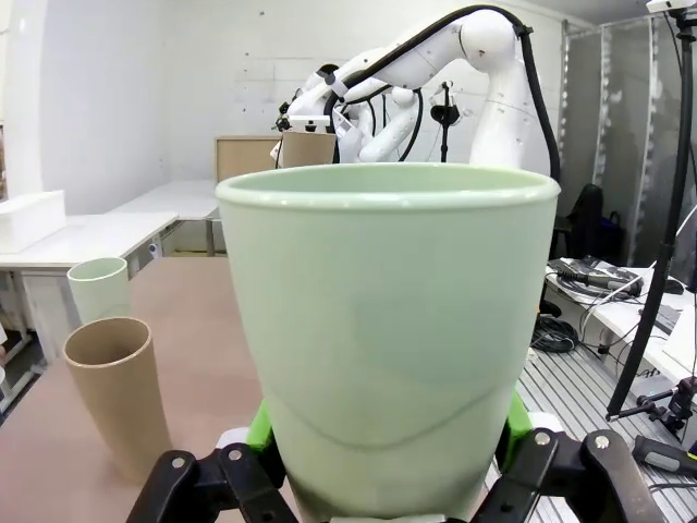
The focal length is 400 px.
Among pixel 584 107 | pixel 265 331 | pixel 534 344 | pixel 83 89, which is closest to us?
pixel 265 331

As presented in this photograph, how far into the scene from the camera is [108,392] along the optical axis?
0.270 meters

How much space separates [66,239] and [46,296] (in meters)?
0.779

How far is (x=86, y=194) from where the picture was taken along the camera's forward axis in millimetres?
1881

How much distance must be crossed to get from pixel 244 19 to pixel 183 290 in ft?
10.125

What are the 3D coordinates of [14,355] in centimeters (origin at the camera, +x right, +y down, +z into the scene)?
(-205.4, 53.1, 175.0)

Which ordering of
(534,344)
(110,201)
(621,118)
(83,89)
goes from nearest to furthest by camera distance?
(534,344) < (83,89) < (110,201) < (621,118)

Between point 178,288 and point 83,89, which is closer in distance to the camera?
point 178,288

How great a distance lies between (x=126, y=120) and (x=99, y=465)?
2.596 m

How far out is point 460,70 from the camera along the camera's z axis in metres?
3.260

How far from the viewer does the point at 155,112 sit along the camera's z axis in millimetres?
2716

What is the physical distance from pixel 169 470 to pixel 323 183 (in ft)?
0.295

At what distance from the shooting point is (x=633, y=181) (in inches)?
100.10

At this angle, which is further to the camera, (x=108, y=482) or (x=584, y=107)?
(x=584, y=107)

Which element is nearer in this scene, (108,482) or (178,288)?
(108,482)

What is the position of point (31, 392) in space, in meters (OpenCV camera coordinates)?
(-0.460, 0.179, 0.416)

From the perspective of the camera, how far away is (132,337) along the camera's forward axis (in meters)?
0.337

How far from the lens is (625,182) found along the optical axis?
2645 mm

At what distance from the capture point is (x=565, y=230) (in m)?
2.431

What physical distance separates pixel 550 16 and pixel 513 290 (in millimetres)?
4564

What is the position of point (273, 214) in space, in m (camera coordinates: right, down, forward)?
(-0.012, -0.009, 0.062)

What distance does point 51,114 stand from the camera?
143.6 centimetres
